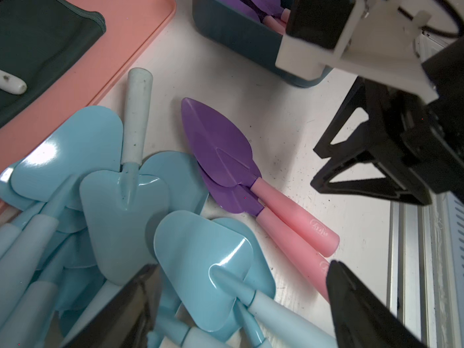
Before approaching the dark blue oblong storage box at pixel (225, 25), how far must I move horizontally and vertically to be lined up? 0.025 meters left and 0.087 meters up in the gripper frame.
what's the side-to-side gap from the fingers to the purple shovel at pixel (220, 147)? About 0.025 meters left, I think.
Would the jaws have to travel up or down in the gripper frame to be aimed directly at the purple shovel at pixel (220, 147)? For pointing at the purple shovel at pixel (220, 147), the required vertical shift in the end effector's frame is down.
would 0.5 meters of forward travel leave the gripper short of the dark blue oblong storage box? Nope.
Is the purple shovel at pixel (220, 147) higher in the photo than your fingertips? Yep.
